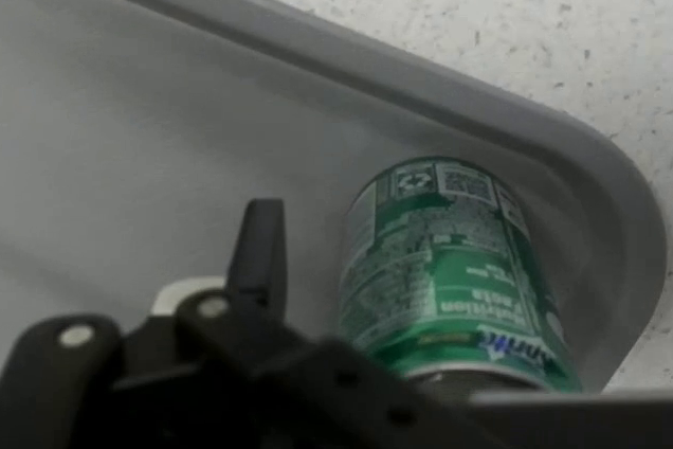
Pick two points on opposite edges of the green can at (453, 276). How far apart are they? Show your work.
Physical span ≈ 5.0 cm
Edges: (340, 281), (540, 273)
Span in the image = √((540 - 340)² + (281 - 273)²) = 200 px
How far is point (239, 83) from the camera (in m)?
0.235
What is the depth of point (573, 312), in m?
0.255
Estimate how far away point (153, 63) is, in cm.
23.4
